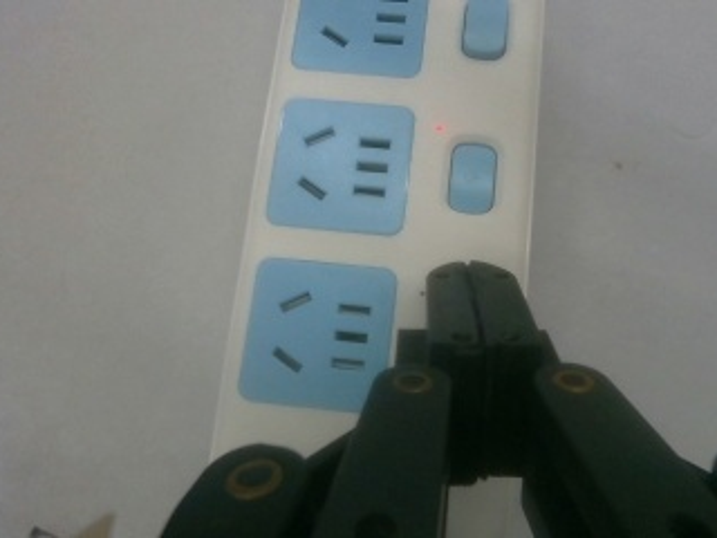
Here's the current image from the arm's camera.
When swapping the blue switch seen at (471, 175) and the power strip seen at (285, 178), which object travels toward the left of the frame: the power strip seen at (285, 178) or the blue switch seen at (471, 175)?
the blue switch
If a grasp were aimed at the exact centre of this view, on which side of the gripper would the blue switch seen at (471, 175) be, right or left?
right
